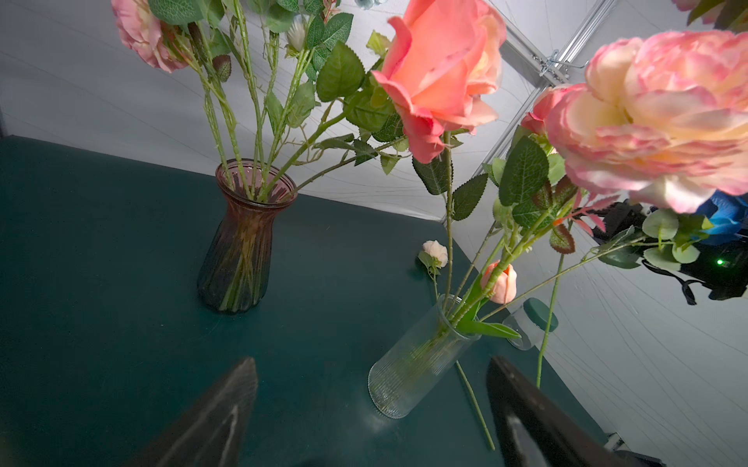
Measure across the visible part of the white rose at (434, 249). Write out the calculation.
True size ≈ 8.4 cm
Opposite edges: (427, 241), (447, 262)
Apparent size = √((447 − 427)² + (262 − 241)²) = 29 px
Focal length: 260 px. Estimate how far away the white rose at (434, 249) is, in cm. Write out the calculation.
Distance = focal length × true size / apparent size = 260 × 8.4 / 29 = 75.3 cm
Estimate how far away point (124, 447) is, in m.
0.269
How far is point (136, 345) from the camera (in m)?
0.333
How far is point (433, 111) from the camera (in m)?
0.126
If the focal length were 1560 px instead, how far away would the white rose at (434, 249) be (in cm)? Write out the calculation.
Distance = focal length × true size / apparent size = 1560 × 8.4 / 29 = 451.9 cm
